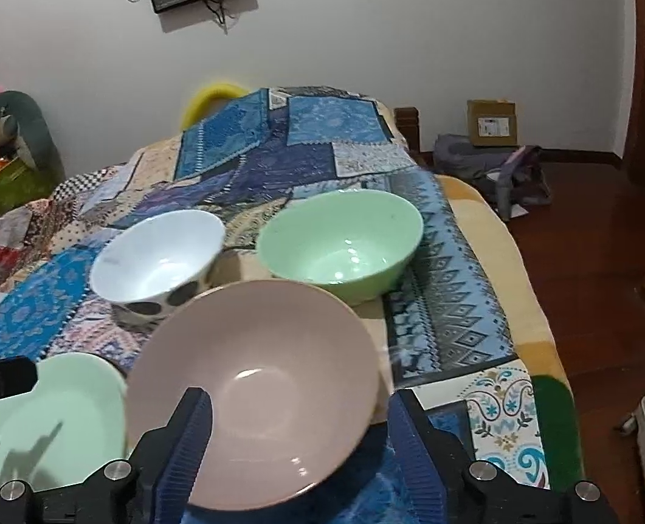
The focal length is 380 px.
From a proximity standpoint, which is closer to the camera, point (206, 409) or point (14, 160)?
point (206, 409)

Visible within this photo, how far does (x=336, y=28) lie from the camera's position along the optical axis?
133.6 centimetres

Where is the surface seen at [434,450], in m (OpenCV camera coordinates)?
(0.028, 0.044, 0.079)

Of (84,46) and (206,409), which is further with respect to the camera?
(84,46)

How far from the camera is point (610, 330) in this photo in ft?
2.891

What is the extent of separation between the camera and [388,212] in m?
0.354

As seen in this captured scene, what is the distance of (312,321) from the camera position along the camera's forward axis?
0.249 metres

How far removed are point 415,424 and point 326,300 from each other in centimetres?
15.6

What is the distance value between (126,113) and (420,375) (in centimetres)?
174.8

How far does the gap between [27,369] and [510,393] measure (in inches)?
10.81

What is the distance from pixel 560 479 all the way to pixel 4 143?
2110 millimetres

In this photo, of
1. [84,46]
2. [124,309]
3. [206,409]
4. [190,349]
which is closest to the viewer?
[206,409]

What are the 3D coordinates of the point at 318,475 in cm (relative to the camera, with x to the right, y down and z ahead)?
(-0.1, 10.3, 16.2)

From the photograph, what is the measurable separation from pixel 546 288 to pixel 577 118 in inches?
46.11

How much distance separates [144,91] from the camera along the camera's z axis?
4.678 ft

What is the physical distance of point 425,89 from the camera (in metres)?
1.510

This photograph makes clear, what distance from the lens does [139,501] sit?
0.059 m

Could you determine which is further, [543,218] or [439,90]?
[439,90]

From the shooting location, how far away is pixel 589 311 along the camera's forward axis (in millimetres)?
951

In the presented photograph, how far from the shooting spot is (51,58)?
4.038 feet

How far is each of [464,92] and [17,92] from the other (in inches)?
82.93

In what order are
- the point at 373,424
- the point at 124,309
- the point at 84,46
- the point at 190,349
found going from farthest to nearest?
the point at 84,46 → the point at 124,309 → the point at 190,349 → the point at 373,424

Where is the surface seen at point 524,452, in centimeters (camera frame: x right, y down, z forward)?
(12.2, 10.7, 17.7)
